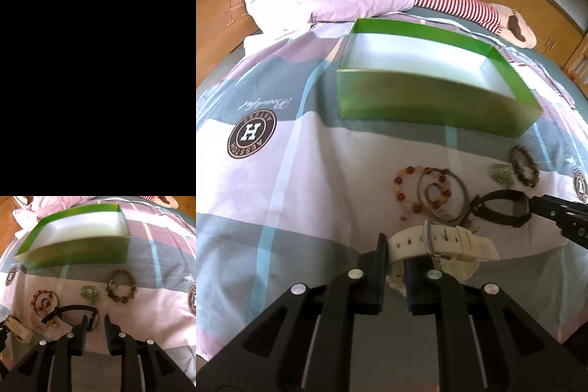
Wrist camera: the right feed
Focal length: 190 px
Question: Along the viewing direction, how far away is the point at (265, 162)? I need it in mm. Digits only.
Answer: 174

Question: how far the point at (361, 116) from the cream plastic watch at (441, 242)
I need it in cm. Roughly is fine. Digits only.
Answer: 17

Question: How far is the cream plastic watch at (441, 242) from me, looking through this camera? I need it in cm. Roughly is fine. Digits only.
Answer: 10

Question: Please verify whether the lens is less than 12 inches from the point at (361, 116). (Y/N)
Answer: Y

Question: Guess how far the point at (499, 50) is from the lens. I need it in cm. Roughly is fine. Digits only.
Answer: 42

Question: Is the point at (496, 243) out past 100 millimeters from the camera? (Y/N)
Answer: Y

